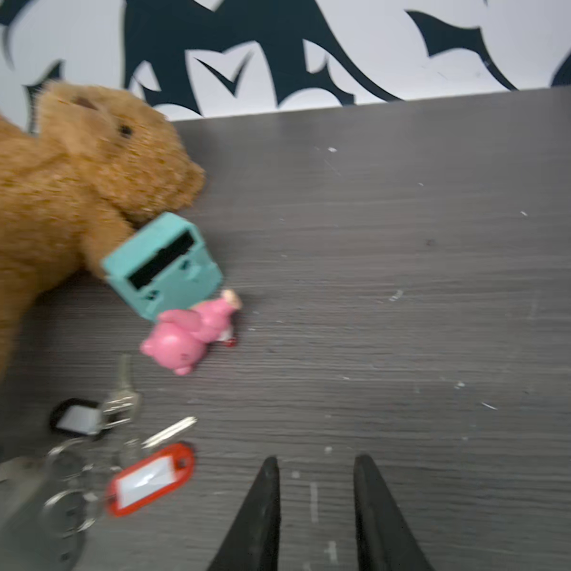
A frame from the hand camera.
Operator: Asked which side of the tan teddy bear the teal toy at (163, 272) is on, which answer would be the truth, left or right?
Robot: Right
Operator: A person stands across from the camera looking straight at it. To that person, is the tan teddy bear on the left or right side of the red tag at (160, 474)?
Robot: Right
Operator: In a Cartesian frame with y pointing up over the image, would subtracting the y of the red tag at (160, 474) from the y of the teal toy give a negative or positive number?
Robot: Positive
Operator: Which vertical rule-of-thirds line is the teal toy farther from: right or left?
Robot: Right
